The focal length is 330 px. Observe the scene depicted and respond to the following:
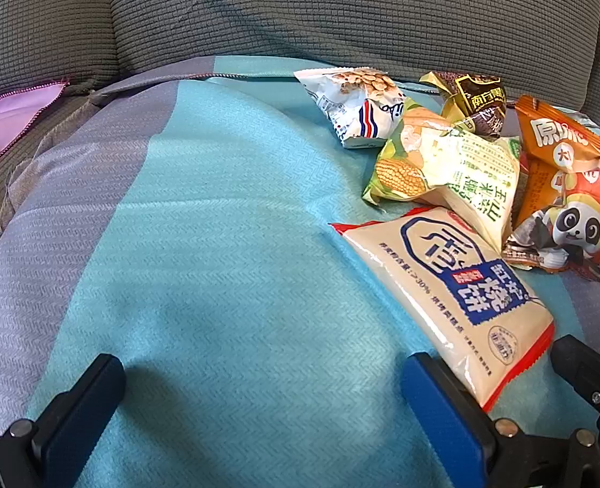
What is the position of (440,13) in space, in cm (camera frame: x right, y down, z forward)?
(14.8, -23.3, 25.1)

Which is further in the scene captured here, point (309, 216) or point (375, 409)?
point (309, 216)

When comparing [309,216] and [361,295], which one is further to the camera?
[309,216]

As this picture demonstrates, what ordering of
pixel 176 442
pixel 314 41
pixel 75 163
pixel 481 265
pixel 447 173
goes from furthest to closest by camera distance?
pixel 314 41 > pixel 75 163 > pixel 447 173 > pixel 481 265 > pixel 176 442

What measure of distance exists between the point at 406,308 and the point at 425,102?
24.3cm

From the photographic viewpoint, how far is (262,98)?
252mm

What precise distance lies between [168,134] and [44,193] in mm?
96

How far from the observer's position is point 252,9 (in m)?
0.256

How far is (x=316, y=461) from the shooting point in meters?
0.083

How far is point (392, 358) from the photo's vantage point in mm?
108

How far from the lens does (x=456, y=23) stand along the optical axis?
10.12 inches

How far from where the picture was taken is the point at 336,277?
0.429 ft

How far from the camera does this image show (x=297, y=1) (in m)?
0.253

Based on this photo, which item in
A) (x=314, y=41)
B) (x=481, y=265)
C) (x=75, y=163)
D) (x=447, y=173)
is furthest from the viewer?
(x=314, y=41)

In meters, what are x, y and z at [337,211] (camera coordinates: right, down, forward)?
(0.017, -0.015, 0.148)

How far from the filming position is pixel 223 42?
0.936ft

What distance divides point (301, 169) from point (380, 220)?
0.165 ft

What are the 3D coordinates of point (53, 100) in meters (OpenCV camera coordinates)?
(-0.247, -0.155, 0.246)

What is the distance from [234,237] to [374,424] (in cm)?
9.5

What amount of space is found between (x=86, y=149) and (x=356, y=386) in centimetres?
21.9

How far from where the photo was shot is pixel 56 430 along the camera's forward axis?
0.054m

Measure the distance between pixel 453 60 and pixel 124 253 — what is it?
1.177 ft

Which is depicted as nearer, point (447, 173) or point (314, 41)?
point (447, 173)
